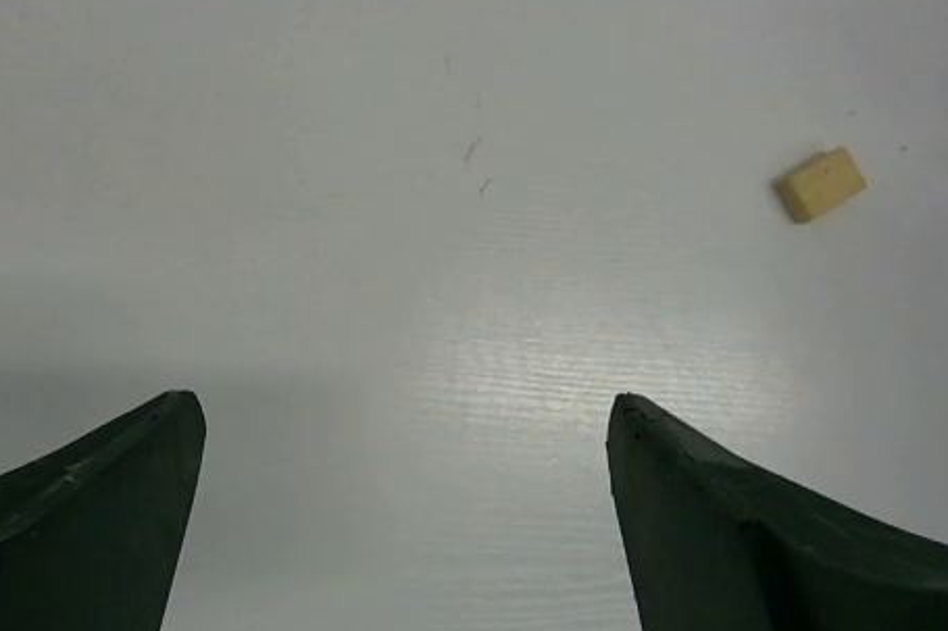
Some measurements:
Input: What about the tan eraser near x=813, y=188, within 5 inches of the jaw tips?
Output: No
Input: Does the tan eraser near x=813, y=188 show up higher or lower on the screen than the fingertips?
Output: Higher
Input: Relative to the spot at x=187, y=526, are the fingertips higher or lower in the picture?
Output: Higher
